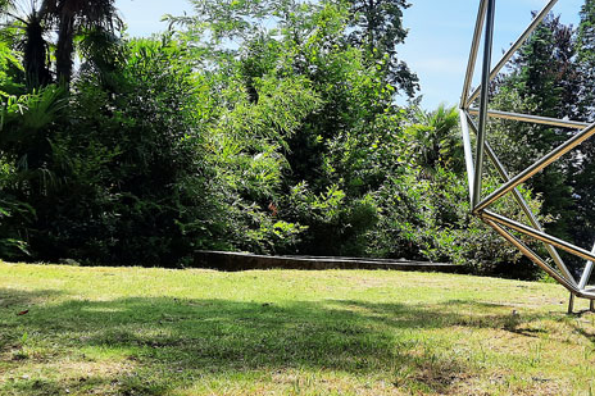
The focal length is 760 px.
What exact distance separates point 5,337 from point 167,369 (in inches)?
63.8

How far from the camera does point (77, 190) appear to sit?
16.0 meters

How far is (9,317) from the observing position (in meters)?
7.01

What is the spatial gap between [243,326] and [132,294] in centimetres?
267

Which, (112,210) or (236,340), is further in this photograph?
(112,210)

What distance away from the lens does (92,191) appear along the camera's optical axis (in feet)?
52.7

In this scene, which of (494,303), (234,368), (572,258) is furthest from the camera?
(572,258)

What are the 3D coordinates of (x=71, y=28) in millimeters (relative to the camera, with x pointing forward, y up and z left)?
(17279, 3767, 4945)

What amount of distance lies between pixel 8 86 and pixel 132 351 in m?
12.4

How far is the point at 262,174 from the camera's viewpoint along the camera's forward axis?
18.7 meters

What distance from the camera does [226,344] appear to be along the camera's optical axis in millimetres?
6001

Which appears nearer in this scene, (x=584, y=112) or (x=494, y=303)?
(x=494, y=303)

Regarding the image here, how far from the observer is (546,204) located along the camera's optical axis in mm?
30847

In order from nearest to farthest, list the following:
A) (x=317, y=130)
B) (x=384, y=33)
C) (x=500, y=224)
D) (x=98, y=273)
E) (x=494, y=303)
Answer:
(x=500, y=224)
(x=494, y=303)
(x=98, y=273)
(x=317, y=130)
(x=384, y=33)

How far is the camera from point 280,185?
1973 cm

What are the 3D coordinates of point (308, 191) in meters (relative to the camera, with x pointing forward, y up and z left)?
(19.46, 0.18, -0.31)

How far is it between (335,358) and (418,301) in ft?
12.6

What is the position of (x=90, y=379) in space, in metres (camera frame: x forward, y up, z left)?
(4.84, -1.09, 1.23)

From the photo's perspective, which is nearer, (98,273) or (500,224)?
(500,224)

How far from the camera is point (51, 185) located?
51.7 ft

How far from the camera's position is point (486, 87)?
6178 mm

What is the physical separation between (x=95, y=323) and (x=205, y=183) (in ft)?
35.0

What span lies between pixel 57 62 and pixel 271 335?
12537mm
